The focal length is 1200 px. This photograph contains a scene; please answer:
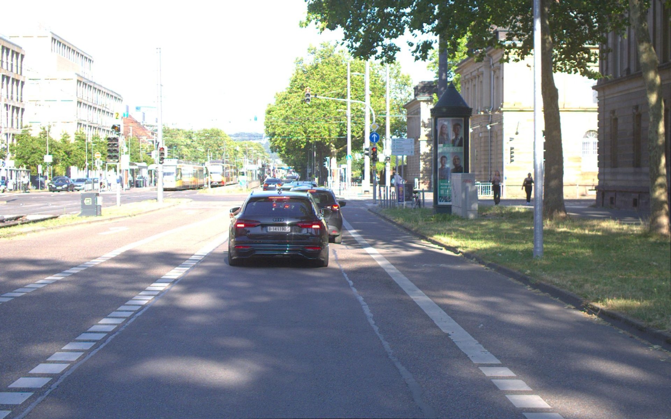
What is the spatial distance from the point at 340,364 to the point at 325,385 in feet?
3.80

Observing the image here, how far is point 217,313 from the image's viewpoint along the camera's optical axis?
1441 cm

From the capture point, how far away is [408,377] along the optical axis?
32.4 feet

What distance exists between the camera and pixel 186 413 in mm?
8193

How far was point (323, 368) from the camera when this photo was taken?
33.6ft

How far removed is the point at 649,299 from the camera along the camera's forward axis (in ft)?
48.4

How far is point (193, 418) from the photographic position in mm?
7914

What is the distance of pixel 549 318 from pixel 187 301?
4728 mm

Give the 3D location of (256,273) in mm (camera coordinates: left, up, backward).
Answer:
(1320, -1162, -20577)

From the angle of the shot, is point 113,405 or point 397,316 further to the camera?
point 397,316

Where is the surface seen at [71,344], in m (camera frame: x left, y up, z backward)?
(2.52, -1.33, -11.51)

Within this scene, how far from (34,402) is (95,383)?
752 mm

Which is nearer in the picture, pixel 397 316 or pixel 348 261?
pixel 397 316

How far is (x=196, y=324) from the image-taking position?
13.3 meters

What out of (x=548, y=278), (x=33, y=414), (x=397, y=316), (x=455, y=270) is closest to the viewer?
(x=33, y=414)

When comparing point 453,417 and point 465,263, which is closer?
point 453,417

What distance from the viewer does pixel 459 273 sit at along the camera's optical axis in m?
21.2

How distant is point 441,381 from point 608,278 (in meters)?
8.69

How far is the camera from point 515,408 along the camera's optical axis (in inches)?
336

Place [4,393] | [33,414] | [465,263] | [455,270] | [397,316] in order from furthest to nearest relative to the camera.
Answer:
[465,263]
[455,270]
[397,316]
[4,393]
[33,414]

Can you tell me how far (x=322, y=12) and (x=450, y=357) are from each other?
2585 cm

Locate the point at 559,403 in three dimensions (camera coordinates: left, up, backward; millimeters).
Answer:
(-1651, -1440, -8727)

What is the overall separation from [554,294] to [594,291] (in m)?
1.18
